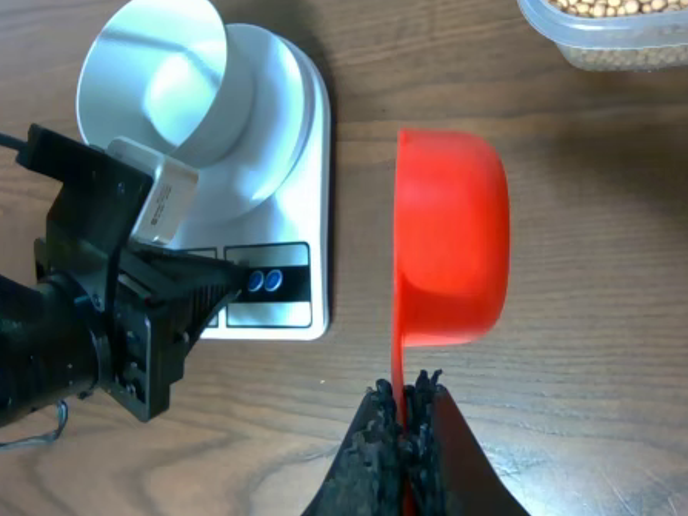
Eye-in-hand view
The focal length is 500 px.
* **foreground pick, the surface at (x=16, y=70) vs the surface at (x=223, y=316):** the surface at (x=223, y=316)
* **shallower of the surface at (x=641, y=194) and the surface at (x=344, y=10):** the surface at (x=641, y=194)
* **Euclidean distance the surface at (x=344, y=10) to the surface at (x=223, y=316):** 23.8 centimeters
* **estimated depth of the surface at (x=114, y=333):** 25.3 centimeters
